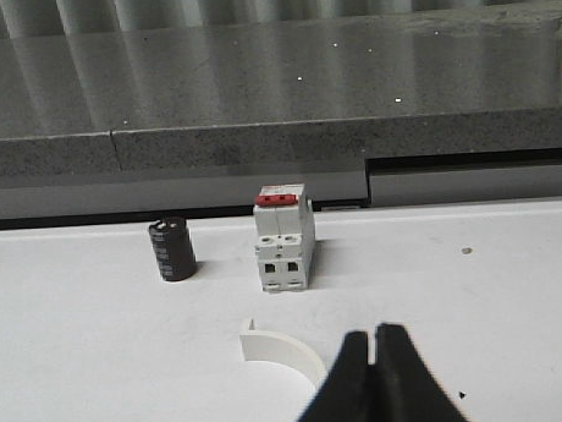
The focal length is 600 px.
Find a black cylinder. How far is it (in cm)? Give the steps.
Position in the image: (170, 236)
Edge pixels: (164, 218), (180, 279)
Size in pixels = sqrt((180 - 164)^2 + (279 - 218)^2) = 63 px
True size ≈ 5.3 cm
Depth = focal length * true size / size in pixels = 600 * 5.3 / 63 = 50.5 cm
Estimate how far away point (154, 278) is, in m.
0.512
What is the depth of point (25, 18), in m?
1.047
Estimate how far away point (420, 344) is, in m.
0.407
